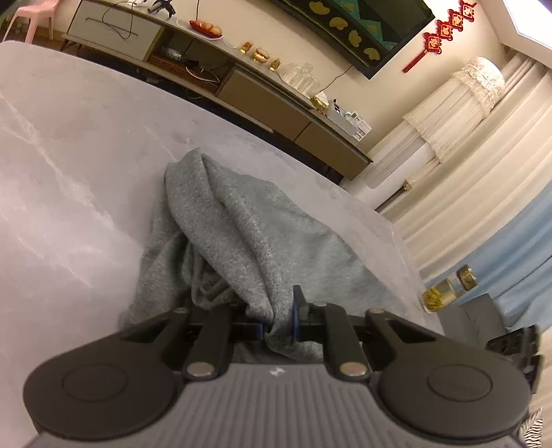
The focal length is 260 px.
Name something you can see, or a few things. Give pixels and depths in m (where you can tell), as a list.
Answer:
- long low sideboard (241,79): 1.207 m
- pale marble table (69,155): 0.192 m
- glass jar (447,288)
- curtains (465,193): 1.568 m
- grey fleece garment (241,227)

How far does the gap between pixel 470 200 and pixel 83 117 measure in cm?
212.1

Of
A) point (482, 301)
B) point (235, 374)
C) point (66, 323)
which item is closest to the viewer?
point (235, 374)

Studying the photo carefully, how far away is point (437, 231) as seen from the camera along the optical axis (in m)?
1.698

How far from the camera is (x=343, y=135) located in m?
1.653

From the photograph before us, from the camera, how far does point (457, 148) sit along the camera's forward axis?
5.311 ft

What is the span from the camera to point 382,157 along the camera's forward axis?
1790 mm

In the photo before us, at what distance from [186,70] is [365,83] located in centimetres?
126.1

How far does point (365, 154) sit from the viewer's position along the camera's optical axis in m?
1.722

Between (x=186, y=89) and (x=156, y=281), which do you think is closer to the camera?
(x=156, y=281)

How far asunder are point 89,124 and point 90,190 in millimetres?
113

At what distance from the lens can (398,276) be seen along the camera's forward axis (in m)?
0.565

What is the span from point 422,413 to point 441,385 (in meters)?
0.010

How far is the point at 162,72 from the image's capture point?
1.080 m

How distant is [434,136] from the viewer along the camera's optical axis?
5.037 feet

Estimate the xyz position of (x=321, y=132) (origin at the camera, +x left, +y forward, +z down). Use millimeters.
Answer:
(-271, 1525, -675)

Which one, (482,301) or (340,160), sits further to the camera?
(340,160)

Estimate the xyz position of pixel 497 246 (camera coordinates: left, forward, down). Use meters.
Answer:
(-1.545, 1.337, 0.051)
